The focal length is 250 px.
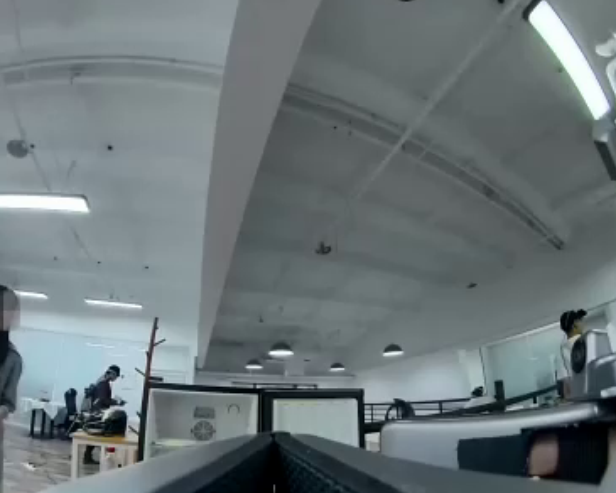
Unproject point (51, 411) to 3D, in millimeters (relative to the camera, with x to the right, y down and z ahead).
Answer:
(-4608, 2704, 2511)

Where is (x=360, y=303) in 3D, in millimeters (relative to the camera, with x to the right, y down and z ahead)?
(1258, 1299, 5927)

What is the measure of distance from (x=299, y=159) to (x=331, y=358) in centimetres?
527.4

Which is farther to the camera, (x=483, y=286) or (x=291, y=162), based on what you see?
(x=483, y=286)

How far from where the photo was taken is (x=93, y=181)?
102.40 inches

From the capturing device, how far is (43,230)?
2973 millimetres

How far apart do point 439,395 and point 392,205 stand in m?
4.996

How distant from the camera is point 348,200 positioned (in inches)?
133.69

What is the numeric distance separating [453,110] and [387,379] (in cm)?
576.7

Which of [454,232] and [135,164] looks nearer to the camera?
[135,164]

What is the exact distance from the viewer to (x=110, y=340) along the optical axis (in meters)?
4.034

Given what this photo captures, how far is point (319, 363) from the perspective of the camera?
617.2 centimetres

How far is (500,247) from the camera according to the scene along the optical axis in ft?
14.240

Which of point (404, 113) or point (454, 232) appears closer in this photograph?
point (404, 113)

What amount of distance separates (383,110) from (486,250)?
3684mm

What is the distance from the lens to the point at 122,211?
312.6cm

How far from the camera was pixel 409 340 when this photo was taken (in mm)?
6115
